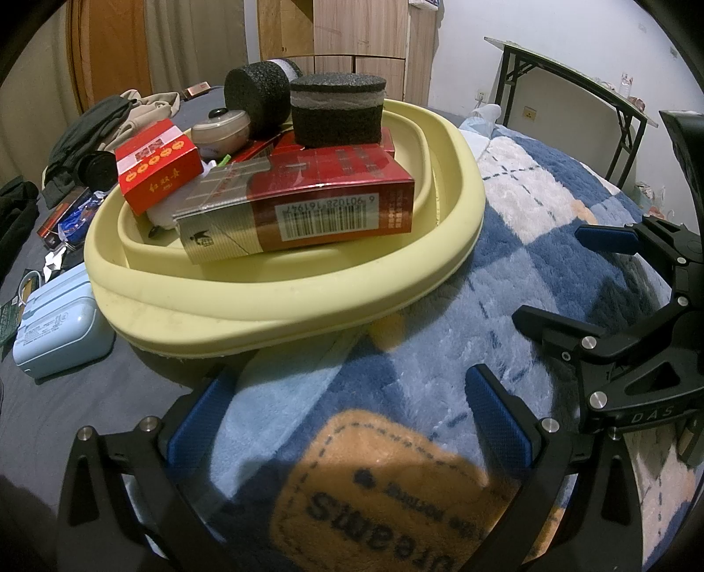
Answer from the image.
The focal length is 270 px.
Camera-to-surface at (501, 454) range (cm)? Answer: Roughly 8 centimetres.
Which is the more distant of the surface at (135, 385) and the surface at (402, 500)? Answer: The surface at (135, 385), it's more distant.
I want to know how far the surface at (467, 233) is from the camera. Use cm. Answer: It's 10 centimetres away.
Does the surface at (366, 410) lie farther from the camera than the surface at (182, 428)? (Y/N) Answer: Y
At what distance from the camera does the surface at (131, 398) appear (cm)? Answer: Maybe 10 centimetres.
dist the surface at (182, 428) to the surface at (135, 385) (cm)? Answer: I'd say 6 centimetres.
